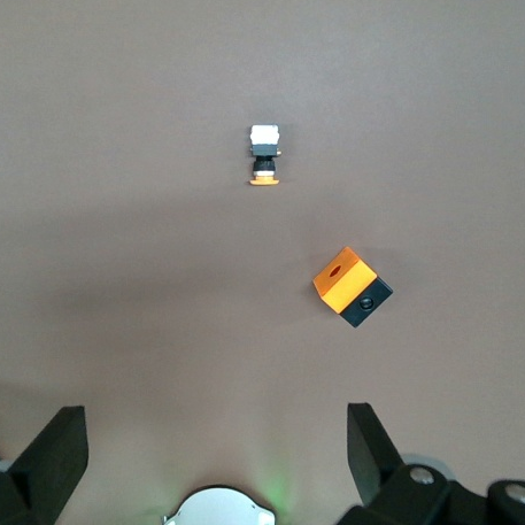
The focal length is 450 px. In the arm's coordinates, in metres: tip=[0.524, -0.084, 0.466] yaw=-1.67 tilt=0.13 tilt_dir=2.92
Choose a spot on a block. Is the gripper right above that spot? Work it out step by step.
Block: pixel (347, 284)
Spot straight below the gripper: (239, 212)
Gap right in the image: about 0.137 m
Gap up in the image: about -0.083 m
Image right, in the arm's axes = (cos(yaw), sin(yaw)) = (cos(-1.67), sin(-1.67)) = (-0.099, -0.995)
Image up, in the arm's axes = (-sin(yaw), cos(yaw)) = (0.995, -0.099)
Move = gap right * image right + gap up * image up = 0.137 * (-0.099, -0.995) + (-0.083) * (0.995, -0.099) = (-0.096, -0.128) m
Target = tip + move = (0.524, -0.084) + (-0.096, -0.128) = (0.428, -0.212) m
Length of the move = sqrt((-0.096)^2 + (-0.128)^2) = 0.160 m
Lined up (within 0.02 m)? 0.160 >= 0.02, so no
